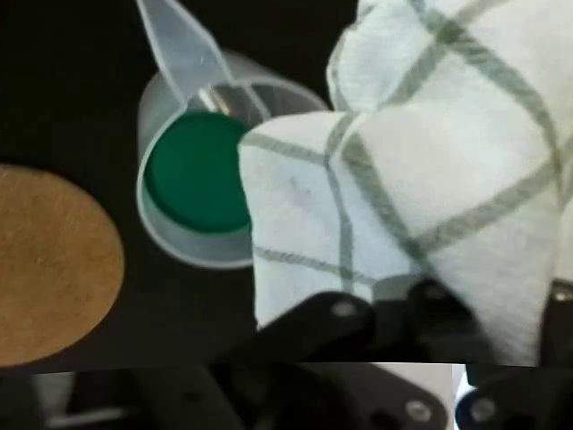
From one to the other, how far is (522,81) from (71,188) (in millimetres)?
441

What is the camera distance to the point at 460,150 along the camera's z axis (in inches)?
5.15

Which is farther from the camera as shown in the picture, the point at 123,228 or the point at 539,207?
the point at 123,228

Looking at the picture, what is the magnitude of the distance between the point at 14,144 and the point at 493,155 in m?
0.432

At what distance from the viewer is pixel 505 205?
4.94 inches

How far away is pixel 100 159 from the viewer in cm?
51.3

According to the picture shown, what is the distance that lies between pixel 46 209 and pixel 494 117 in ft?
1.474

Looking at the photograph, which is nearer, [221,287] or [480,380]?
[480,380]

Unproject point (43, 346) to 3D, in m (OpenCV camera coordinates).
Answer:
(-0.207, 0.113, 0.582)

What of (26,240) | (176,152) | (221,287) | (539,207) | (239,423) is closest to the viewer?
(239,423)

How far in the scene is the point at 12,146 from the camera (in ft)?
1.599

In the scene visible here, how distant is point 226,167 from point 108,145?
0.131m

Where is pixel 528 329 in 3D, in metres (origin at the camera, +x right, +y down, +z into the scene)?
(0.048, 0.023, 0.125)

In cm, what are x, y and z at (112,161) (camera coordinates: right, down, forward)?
(-13.3, -4.1, 51.6)

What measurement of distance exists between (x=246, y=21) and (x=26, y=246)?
9.60 inches

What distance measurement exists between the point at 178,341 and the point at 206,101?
0.304 metres

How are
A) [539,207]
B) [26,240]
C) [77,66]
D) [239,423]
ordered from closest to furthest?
[239,423] → [539,207] → [77,66] → [26,240]

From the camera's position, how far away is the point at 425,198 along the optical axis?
13.2cm

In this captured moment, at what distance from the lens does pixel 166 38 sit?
0.385m

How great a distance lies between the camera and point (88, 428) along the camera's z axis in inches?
3.41

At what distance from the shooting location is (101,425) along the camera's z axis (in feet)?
0.286

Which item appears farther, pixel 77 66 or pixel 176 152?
pixel 77 66

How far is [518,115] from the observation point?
0.415 feet
